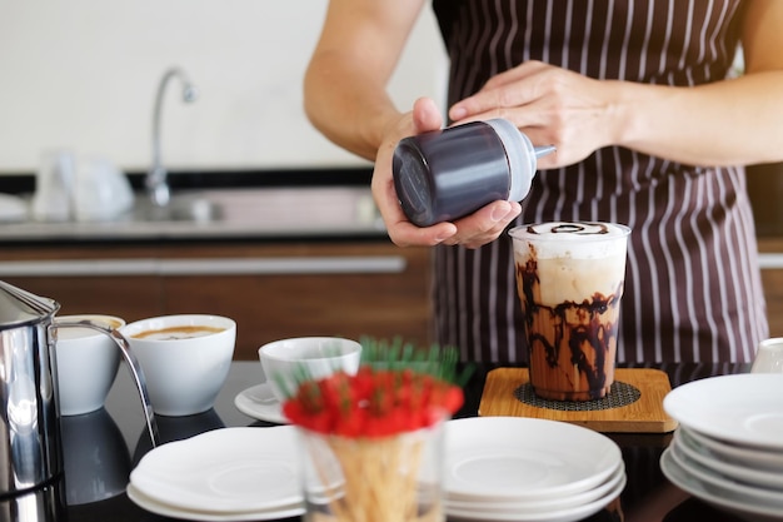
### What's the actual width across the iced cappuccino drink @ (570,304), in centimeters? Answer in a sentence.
The breadth of the iced cappuccino drink @ (570,304) is about 7.7 centimeters.

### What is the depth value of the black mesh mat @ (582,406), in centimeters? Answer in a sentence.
The black mesh mat @ (582,406) appears at a camera distance of 124.4 centimeters.

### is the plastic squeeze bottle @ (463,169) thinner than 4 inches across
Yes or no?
yes

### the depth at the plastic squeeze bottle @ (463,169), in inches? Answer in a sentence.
The distance from the camera to the plastic squeeze bottle @ (463,169) is 48.4 inches.

